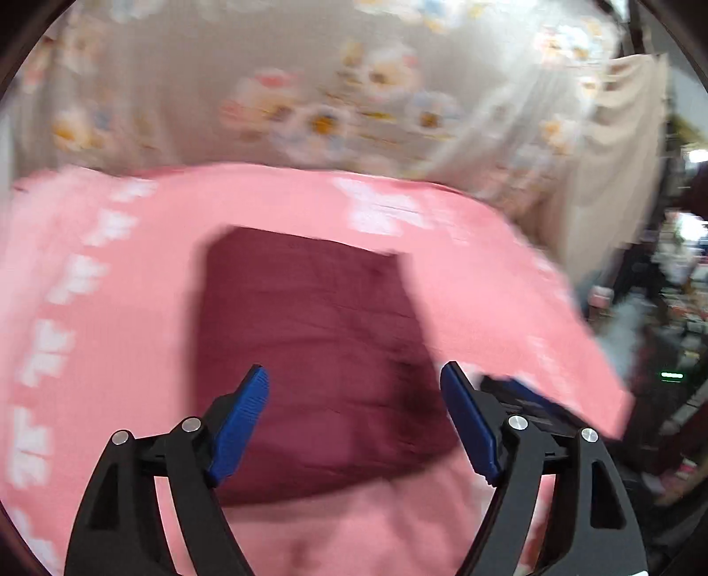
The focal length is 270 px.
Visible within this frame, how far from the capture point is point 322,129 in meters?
0.59

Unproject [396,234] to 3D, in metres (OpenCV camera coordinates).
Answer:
(0.089, -0.135, 0.582)

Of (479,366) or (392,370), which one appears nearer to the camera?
(392,370)

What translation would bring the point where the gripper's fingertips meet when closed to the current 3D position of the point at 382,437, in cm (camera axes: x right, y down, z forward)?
(2.8, 11.2, 12.8)

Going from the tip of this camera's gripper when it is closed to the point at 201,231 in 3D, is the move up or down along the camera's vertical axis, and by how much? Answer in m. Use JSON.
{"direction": "up", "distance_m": 0.151}

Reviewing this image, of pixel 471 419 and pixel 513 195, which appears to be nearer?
pixel 471 419

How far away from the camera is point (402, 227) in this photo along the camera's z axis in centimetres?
61.2

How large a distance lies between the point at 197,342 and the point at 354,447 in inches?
8.15

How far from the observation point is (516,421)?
0.222ft

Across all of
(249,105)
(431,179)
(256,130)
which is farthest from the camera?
(431,179)

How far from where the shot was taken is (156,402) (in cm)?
21.8

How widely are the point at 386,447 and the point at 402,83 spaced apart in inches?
28.82

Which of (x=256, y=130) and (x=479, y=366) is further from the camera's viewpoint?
(x=256, y=130)

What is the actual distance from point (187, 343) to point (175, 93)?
1.744ft

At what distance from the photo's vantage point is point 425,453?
0.861 ft

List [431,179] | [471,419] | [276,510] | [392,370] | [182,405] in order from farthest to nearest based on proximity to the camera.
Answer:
[431,179] → [392,370] → [182,405] → [276,510] → [471,419]

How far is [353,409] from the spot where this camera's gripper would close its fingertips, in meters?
0.16

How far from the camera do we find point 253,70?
0.39 metres

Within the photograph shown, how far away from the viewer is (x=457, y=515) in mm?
217

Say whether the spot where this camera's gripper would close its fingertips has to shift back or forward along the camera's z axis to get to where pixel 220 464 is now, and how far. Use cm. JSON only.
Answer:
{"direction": "back", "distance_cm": 6.9}

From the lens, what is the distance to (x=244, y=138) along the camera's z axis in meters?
0.54

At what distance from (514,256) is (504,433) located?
79.7 centimetres

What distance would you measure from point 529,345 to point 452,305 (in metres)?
0.18

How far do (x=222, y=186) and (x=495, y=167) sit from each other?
2.668 ft

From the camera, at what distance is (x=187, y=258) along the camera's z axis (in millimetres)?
380

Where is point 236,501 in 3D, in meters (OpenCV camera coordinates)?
(-0.110, 0.190, 0.184)

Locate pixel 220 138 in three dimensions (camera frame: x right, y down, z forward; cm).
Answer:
(-32.0, -37.5, 51.6)
